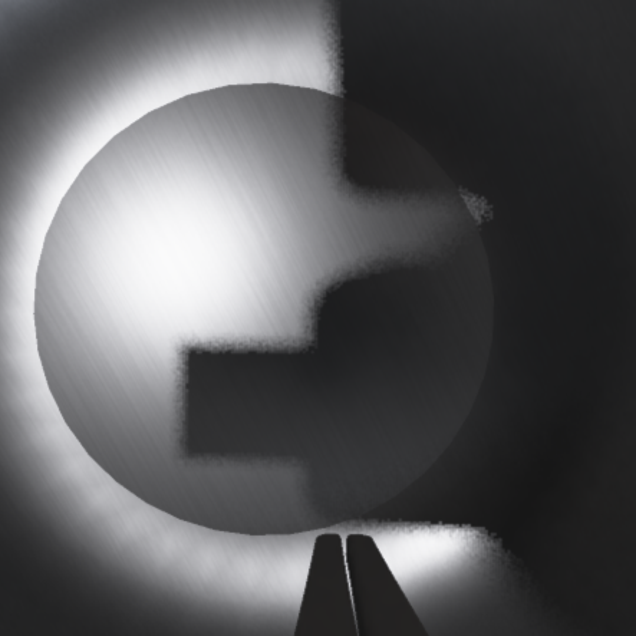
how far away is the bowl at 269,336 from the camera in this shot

12.6 cm or so.

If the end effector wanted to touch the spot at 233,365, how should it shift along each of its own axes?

It needs 1.7 cm to the left, 1.5 cm up and 3.5 cm forward.

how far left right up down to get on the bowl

The move is 1.0 cm to the left and 2.1 cm up.

